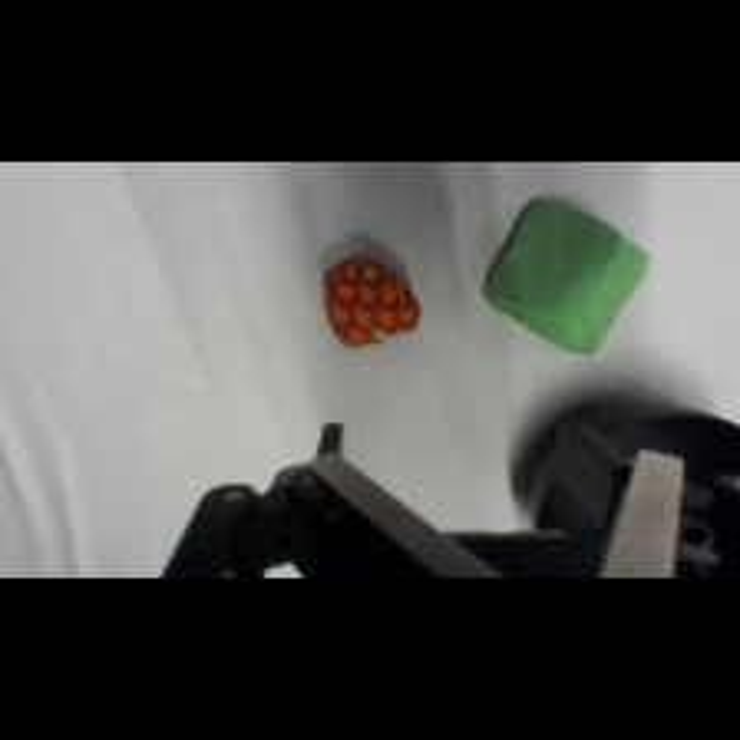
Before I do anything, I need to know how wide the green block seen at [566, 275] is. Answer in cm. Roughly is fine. 9
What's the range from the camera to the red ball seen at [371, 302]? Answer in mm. 256
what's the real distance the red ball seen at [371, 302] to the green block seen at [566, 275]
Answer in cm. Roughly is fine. 13
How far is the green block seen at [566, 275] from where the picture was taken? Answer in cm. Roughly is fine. 26
